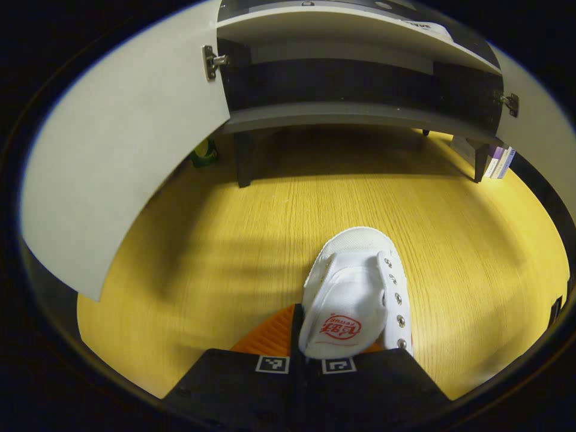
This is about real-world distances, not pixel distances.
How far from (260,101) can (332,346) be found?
0.388 m

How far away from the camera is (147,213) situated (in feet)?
1.028

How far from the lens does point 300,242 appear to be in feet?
0.750

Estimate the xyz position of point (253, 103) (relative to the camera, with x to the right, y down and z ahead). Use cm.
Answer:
(-6.8, -23.1, 28.9)

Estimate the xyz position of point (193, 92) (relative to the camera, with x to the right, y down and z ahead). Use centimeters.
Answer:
(-9.7, -13.7, 13.3)

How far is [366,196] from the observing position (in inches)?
10.42

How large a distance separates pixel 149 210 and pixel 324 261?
1.176 feet

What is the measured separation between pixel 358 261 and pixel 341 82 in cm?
42.5

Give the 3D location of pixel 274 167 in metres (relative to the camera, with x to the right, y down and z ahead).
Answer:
(-0.027, -0.103, 0.350)

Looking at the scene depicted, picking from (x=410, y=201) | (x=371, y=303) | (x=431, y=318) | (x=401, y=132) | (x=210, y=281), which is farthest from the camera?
(x=401, y=132)

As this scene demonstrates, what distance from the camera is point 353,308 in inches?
4.22

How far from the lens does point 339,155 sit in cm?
35.3

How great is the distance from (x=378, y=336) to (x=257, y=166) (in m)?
0.359

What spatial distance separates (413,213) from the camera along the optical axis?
229 millimetres

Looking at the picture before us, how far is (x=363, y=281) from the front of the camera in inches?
5.01

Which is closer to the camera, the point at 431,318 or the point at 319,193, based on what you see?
the point at 431,318

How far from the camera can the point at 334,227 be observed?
23.6 centimetres

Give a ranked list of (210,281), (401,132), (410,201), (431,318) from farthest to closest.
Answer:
(401,132)
(410,201)
(210,281)
(431,318)

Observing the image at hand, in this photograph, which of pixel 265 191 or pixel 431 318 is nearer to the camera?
pixel 431 318

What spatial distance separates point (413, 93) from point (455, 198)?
0.331 meters

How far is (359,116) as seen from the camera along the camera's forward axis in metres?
0.193

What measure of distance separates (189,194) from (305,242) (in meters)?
0.249

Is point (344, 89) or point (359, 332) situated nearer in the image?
point (359, 332)
